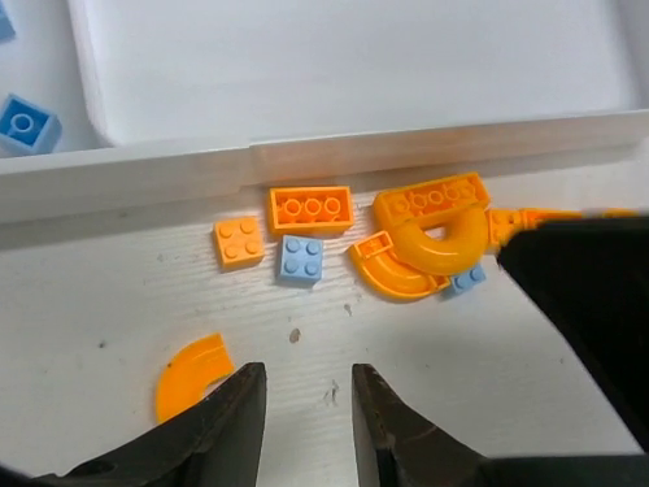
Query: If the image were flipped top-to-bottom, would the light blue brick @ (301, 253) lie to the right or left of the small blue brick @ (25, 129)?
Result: Right
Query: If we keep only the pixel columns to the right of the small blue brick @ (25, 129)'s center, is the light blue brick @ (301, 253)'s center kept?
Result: Yes
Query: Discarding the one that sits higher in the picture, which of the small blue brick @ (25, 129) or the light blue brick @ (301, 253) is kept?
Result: The light blue brick
